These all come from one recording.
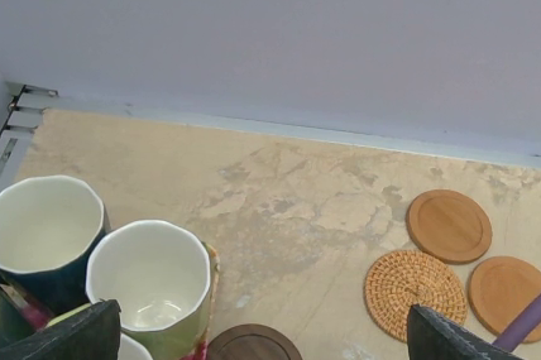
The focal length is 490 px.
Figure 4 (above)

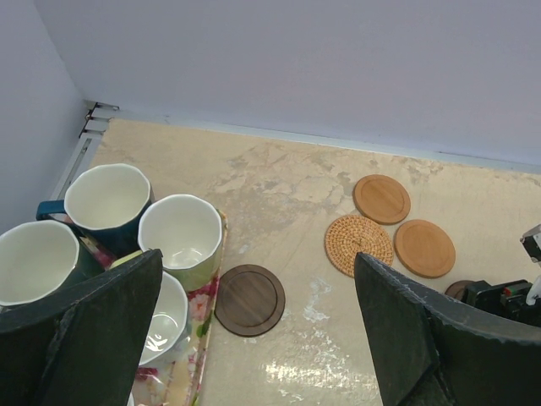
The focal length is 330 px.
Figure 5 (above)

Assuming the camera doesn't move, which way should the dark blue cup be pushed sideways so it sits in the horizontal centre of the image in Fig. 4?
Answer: Right.
